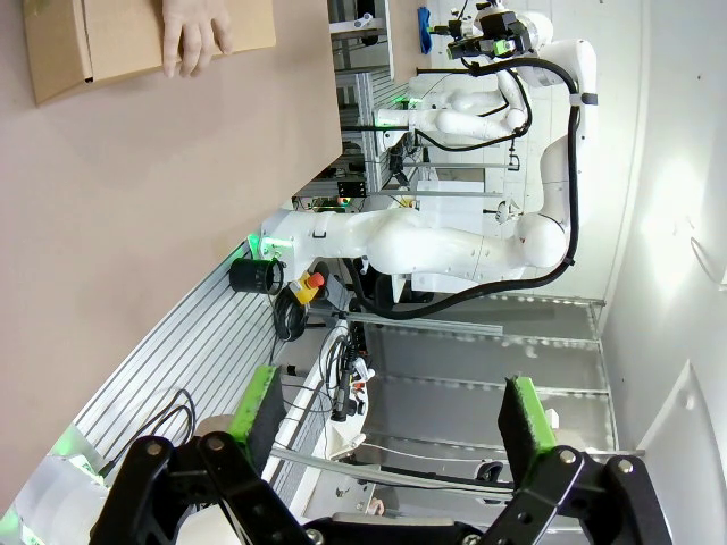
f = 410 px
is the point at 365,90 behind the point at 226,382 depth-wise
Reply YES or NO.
YES
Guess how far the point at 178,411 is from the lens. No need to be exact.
It's 30 in away.
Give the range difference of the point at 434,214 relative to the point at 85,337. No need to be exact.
Roughly 67 in farther from the camera.
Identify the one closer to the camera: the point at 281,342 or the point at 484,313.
Pretty sure it's the point at 281,342.
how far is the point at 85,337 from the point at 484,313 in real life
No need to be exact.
144 in
